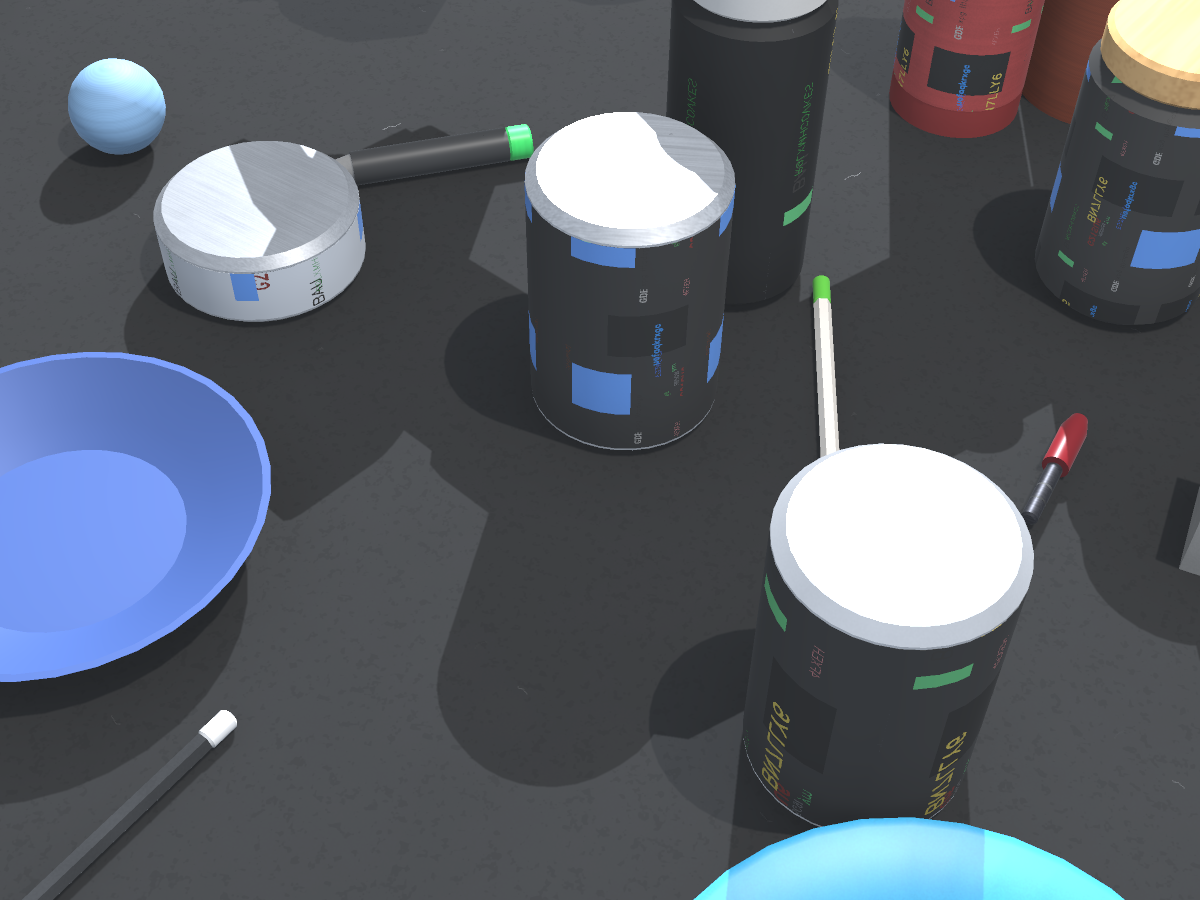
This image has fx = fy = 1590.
Prompt: depth from camera for the plug near 1056,464
(in m)
Response: 0.60 m

Prompt: depth from camera for the ball near 116,106
(in m)
Response: 0.70 m

Prompt: depth from camera for the can near 260,231
(in m)
Response: 0.65 m

Prompt: depth from camera for pixel 964,78
(in m)
Response: 0.73 m

Prompt: depth from camera for the marker near 439,154
(in m)
Response: 0.72 m

Prompt: depth from camera for pixel 664,54
(in m)
Response: 0.79 m

Prompt: Pixel 37,656 — depth? (in m)
Response: 0.53 m

Prompt: distance from camera to pixel 206,400? (in m)
Response: 0.60 m

